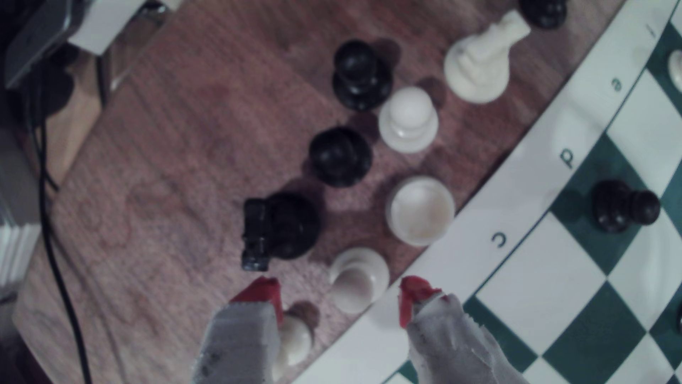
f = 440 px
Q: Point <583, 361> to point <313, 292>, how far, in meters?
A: The distance is about 0.104 meters.
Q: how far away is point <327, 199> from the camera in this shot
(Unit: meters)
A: Maybe 0.139 meters.
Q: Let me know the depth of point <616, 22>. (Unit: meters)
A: About 0.127 meters from the camera.
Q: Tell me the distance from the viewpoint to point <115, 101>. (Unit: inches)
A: I'd say 5.7 inches.
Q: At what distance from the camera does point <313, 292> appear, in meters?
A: Maybe 0.140 meters.
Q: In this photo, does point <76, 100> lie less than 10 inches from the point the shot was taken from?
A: Yes.
